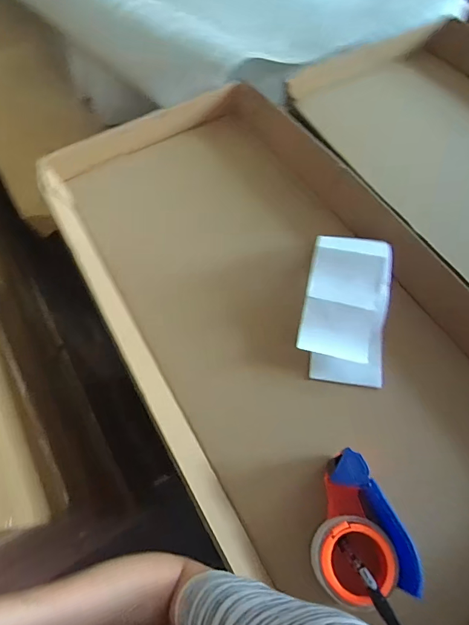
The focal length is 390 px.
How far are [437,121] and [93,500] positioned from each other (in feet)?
4.022

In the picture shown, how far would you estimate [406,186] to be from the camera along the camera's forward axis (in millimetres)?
1187

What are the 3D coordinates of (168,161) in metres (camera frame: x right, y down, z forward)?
(-0.125, -0.285, 0.739)

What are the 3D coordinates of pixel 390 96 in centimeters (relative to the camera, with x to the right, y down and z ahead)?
(48.9, -67.9, 123.2)

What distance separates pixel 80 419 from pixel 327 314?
706mm

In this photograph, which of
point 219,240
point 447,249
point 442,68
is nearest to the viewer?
point 219,240

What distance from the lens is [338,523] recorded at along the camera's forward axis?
0.435 m

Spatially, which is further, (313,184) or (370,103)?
(370,103)

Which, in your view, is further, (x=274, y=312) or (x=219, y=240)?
(x=219, y=240)

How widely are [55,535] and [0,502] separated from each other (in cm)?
40.3

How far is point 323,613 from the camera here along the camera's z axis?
266mm

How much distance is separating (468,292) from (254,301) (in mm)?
315

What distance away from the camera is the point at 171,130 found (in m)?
0.766

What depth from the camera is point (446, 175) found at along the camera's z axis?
3.109 feet

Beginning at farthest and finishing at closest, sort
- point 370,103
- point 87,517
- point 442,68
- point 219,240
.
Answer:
point 370,103 > point 442,68 > point 87,517 > point 219,240

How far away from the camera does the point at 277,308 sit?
0.636 m

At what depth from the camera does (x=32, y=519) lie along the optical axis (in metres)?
0.468

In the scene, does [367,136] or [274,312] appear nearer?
[274,312]

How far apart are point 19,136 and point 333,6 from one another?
3.399 ft

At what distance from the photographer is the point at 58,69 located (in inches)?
44.39

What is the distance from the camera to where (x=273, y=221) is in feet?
2.069

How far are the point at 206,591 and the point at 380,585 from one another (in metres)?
0.199

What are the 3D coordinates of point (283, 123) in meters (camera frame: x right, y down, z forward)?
(0.094, -0.365, 0.758)
